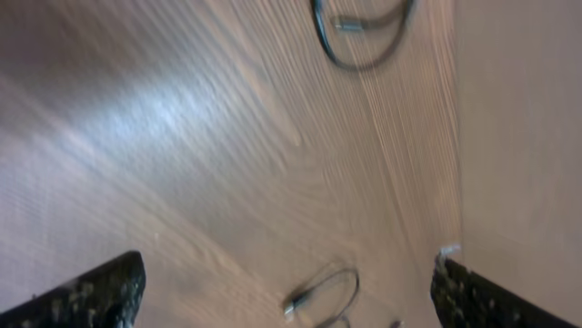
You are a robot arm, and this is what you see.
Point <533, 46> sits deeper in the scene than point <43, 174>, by 0.15 m.
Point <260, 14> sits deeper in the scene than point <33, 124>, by 0.05 m.
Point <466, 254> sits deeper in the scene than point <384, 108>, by 0.44 m.
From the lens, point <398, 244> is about 0.50 m away.
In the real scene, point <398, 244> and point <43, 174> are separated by 0.48 m, point to point.
